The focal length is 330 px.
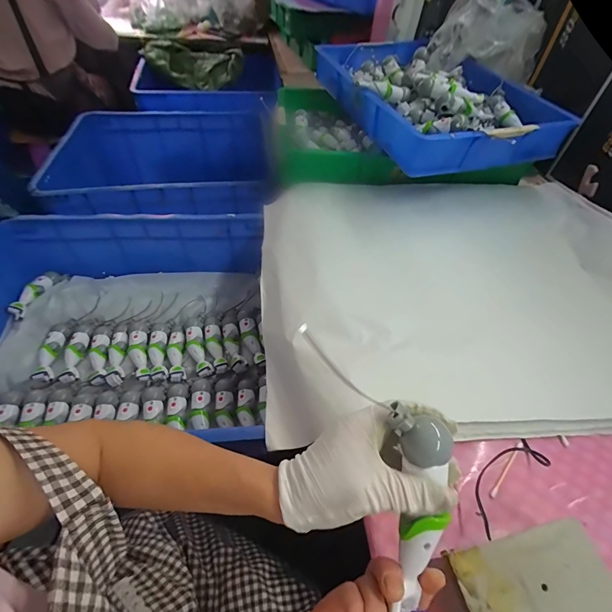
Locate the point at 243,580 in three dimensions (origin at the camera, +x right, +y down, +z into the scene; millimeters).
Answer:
(-73, 323, 392)

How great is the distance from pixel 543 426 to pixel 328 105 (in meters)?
0.89

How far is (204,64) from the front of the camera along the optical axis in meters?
1.54

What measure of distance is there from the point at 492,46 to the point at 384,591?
3.304 ft

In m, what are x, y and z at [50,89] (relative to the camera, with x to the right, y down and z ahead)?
(-0.910, -0.770, 1.184)

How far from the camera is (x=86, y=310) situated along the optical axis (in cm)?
71.5

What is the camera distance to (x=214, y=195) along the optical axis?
84.6 centimetres

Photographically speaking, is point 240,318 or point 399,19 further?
point 399,19

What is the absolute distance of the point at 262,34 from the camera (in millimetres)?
1655

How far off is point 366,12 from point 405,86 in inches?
30.70

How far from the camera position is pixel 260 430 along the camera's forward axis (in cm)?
43.4

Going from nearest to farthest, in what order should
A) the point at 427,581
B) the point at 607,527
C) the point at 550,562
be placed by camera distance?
the point at 427,581, the point at 550,562, the point at 607,527

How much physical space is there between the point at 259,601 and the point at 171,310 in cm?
54.7

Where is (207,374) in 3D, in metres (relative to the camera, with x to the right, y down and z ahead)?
(-0.186, 0.131, 0.631)

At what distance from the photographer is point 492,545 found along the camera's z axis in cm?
27.1

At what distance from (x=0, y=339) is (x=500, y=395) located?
88.0cm

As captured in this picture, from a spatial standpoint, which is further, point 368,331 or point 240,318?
point 240,318

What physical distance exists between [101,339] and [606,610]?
0.77m

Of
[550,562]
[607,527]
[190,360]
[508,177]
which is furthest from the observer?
[508,177]

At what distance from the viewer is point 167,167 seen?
1.17 meters

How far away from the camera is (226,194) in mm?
846

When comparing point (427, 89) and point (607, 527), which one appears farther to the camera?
point (427, 89)

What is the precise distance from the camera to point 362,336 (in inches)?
18.08
